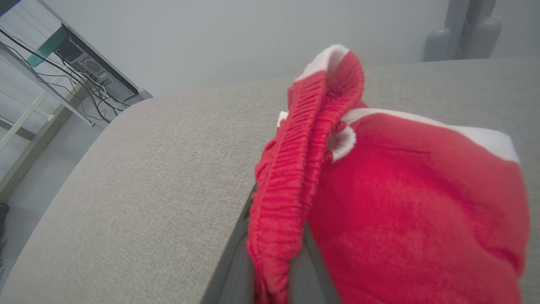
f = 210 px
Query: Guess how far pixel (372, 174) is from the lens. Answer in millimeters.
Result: 130 mm
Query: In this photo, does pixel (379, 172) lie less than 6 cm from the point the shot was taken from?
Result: No
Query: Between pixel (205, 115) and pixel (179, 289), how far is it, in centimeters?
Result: 20.6 cm
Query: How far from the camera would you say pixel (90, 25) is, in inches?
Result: 23.0 in
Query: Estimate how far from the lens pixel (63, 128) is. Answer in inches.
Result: 62.3 in
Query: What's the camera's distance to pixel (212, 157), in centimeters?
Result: 22.1 cm
